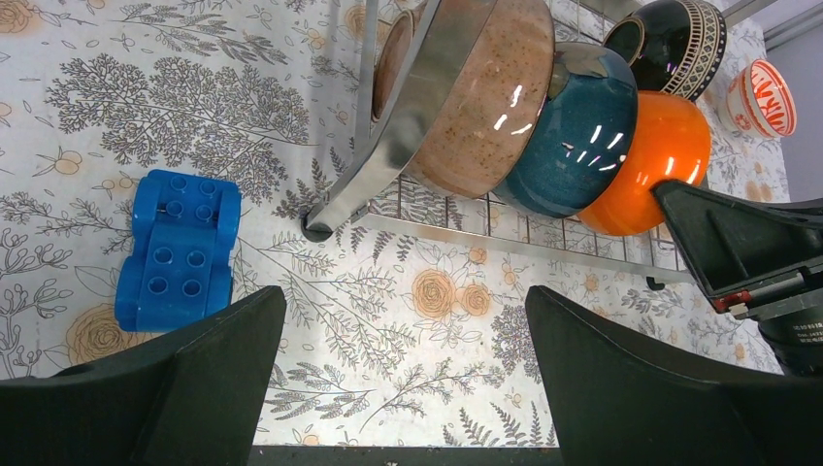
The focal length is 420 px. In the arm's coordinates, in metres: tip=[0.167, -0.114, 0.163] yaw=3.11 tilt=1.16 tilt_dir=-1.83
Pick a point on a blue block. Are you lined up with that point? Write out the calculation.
Blue block: at (176, 274)
Spot straight below the gripper: (306, 311)
Gap right in the picture ≈ -0.080 m
Gap up in the picture ≈ 0.016 m
Picture right, in the arm's axes = (cos(yaw), sin(yaw)) = (cos(3.11), sin(3.11)) = (-1.000, 0.032)
Picture up, in the arm's axes = (-sin(yaw), cos(yaw)) = (-0.032, -1.000)
Move = gap right × picture right + gap up × picture up = -0.080 × (-1.000, 0.032) + 0.016 × (-0.032, -1.000) = (0.079, -0.019) m
New position = tip + move = (0.167, -0.114) + (0.079, -0.019) = (0.246, -0.133) m
Length of the move = √(0.079² + (-0.019)²) = 0.081 m
Lined up (within 0.02 m)? 0.081 ≥ 0.02, so no
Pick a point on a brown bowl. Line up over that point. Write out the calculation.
Brown bowl: at (467, 155)
Spot straight below the gripper: (306, 311)
Gap right in the picture ≈ 0.052 m
Gap up in the picture ≈ 0.077 m
Picture right, in the arm's axes = (cos(yaw), sin(yaw)) = (cos(3.11), sin(3.11)) = (-1.000, 0.032)
Picture up, in the arm's axes = (-sin(yaw), cos(yaw)) = (-0.032, -1.000)
Move = gap right × picture right + gap up × picture up = 0.052 × (-1.000, 0.032) + 0.077 × (-0.032, -1.000) = (-0.054, -0.075) m
New position = tip + move = (0.167, -0.114) + (-0.054, -0.075) = (0.113, -0.189) m
Length of the move = √((-0.054)² + (-0.075)²) = 0.092 m
Lined up before the move (within 0.02 m)? 0.092 ≥ 0.02, so no
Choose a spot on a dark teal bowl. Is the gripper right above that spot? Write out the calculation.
Dark teal bowl: at (573, 157)
Spot straight below the gripper: (306, 311)
Gap right in the picture ≈ 0.122 m
Gap up in the picture ≈ 0.087 m
Picture right, in the arm's axes = (cos(yaw), sin(yaw)) = (cos(3.11), sin(3.11)) = (-1.000, 0.032)
Picture up, in the arm's axes = (-sin(yaw), cos(yaw)) = (-0.032, -1.000)
Move = gap right × picture right + gap up × picture up = 0.122 × (-1.000, 0.032) + 0.087 × (-0.032, -1.000) = (-0.125, -0.083) m
New position = tip + move = (0.167, -0.114) + (-0.125, -0.083) = (0.042, -0.197) m
Length of the move = √((-0.125)² + (-0.083)²) = 0.150 m
Lined up (within 0.02 m)? 0.150 ≥ 0.02, so no
